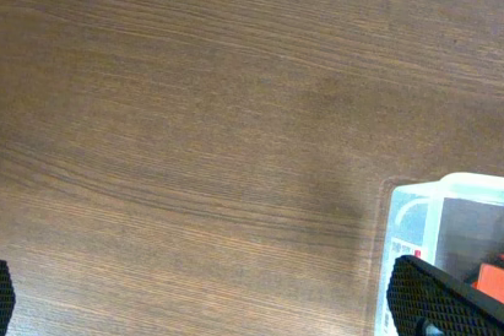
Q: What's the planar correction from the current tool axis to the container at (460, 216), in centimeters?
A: right by 24cm, down by 16cm
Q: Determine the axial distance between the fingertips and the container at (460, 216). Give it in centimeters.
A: ~23cm
